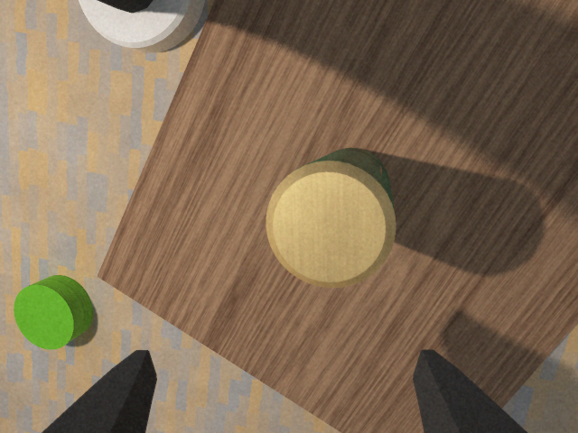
> please estimate depth for the cylinder near (53,311)
Measure in cm. Just the number.
34.4
> Calculate the distance from the cylinder near (53,311) to the can near (333,219). Measure in cm. Just the number.
29.3
> What's the camera depth reading for the can near (333,219) (cm)? Just the number.
16.1
> Tell me the distance between the point at (304,369) and the point at (188,161). Measure in cm. Just the number.
18.9
> The point at (69,79) is how far from the camera (cm)? Just the number.
32.4
> How far does the camera sit from the point at (234,382) (cm)? Just the number.
34.8
> camera to the point at (304,369) longer than camera to the point at (257,35)? Answer yes or no.
Yes
> Say how far the point at (49,15) is from the point at (69,79). Measure in cm. Just the number.
4.9
